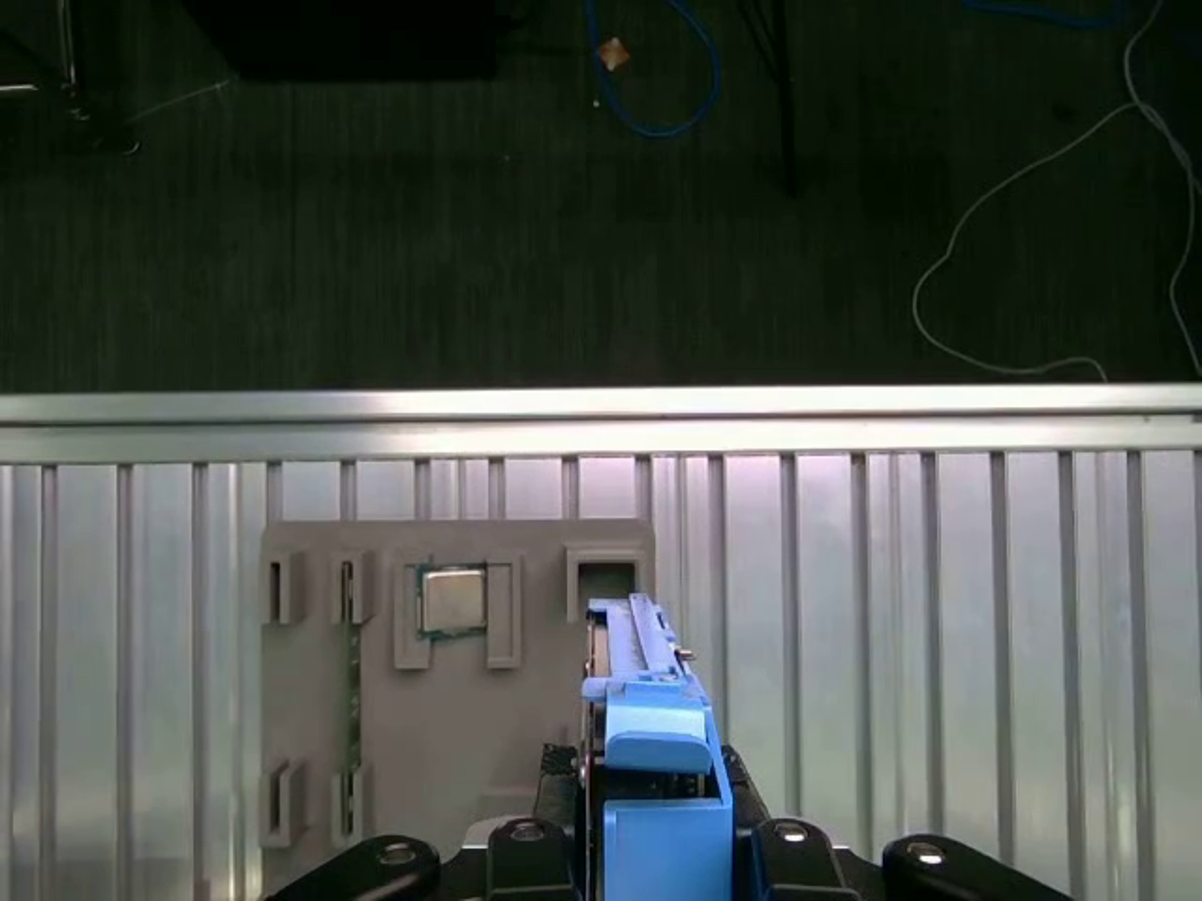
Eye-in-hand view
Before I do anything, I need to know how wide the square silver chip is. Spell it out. Three centimetres.
